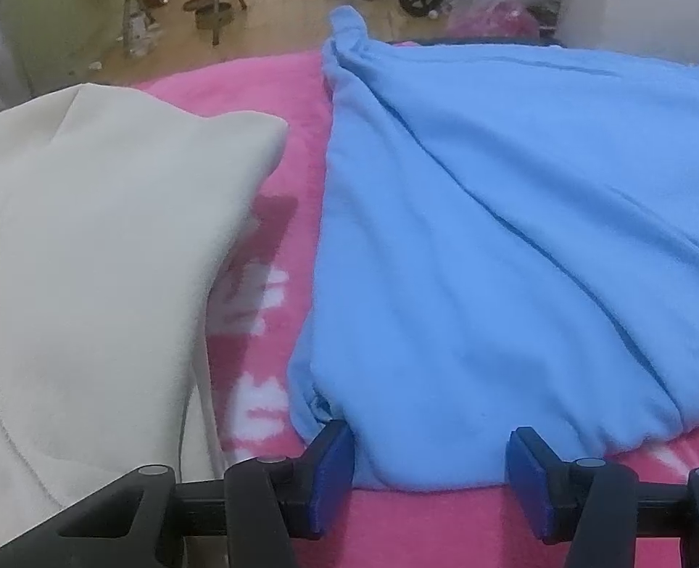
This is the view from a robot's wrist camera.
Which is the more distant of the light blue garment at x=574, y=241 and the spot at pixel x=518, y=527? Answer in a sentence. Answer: The light blue garment at x=574, y=241 is further away.
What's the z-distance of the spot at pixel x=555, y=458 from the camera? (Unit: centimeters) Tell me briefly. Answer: About 10.7 cm.
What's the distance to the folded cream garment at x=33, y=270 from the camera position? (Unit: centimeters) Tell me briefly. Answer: 14.9 cm or so.
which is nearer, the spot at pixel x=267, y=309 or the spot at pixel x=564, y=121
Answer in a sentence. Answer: The spot at pixel x=267, y=309 is nearer the lens.
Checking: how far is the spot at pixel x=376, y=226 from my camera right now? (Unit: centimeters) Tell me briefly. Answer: Roughly 21.2 cm from the viewpoint.
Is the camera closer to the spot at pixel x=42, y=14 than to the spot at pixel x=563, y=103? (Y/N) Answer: N.
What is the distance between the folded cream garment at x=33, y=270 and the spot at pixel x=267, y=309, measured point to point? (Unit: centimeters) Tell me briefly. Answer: Best guess: 8.9 cm.
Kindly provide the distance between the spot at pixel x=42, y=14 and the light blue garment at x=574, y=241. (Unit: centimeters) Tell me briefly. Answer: ~170.1 cm
